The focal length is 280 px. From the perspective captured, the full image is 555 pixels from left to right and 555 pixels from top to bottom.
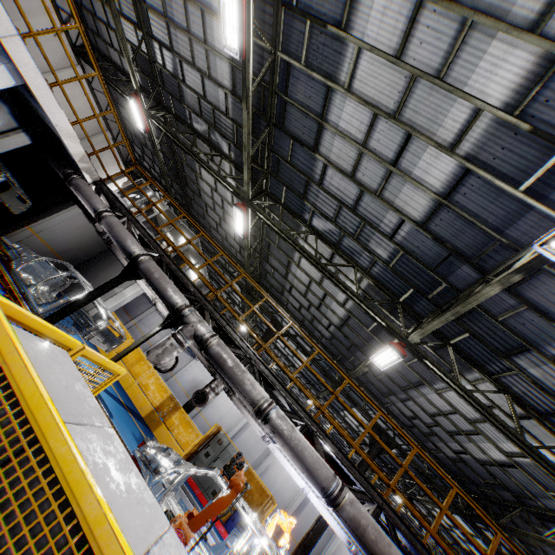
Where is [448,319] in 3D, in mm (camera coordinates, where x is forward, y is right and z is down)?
(6758, 4171, 1024)

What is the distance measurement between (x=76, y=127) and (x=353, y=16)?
20.1 metres

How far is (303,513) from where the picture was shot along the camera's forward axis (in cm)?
2405

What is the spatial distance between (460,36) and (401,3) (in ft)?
4.16

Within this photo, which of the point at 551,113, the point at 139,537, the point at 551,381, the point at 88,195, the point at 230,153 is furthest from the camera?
the point at 230,153

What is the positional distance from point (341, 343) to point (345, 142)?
32.6 ft

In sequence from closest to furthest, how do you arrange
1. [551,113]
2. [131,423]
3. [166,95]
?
[551,113] < [131,423] < [166,95]

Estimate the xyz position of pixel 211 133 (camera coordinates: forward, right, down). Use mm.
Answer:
(12133, -2901, -6313)

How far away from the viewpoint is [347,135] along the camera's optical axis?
7.27 m

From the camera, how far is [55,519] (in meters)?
1.19

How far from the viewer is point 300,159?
29.7 feet

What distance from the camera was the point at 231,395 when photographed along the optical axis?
10.2 meters

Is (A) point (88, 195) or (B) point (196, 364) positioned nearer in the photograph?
(A) point (88, 195)

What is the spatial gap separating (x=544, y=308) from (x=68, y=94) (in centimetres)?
2465

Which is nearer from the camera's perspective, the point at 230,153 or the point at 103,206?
the point at 103,206

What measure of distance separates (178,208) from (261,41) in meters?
5.27

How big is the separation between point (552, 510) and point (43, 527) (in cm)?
1538

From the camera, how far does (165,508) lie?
6.75m

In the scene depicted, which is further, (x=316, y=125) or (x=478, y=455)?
(x=478, y=455)

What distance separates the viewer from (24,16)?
6012mm

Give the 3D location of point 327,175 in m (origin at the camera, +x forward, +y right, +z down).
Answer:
(8.59, 1.54, -3.15)

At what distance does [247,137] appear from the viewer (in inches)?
339

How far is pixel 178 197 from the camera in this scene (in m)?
20.5
